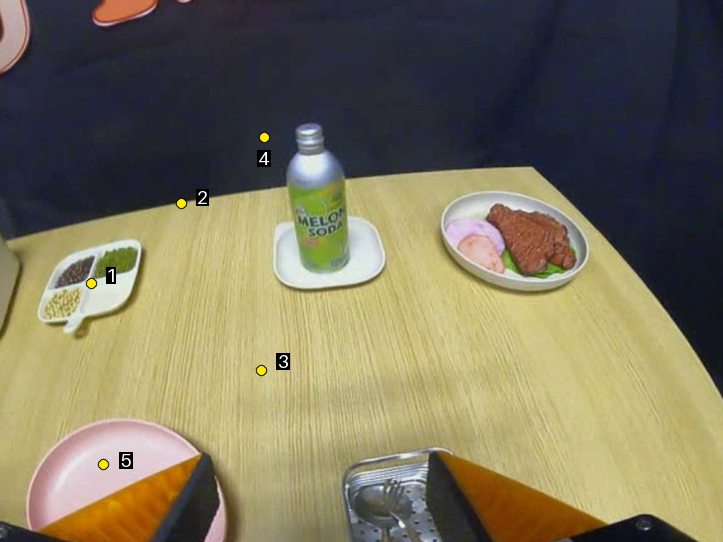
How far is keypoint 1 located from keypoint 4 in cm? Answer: 38.7
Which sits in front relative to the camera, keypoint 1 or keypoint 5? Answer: keypoint 5
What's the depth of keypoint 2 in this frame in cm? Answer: 66.6
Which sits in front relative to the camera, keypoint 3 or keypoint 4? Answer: keypoint 3
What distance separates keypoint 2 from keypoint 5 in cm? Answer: 51.5
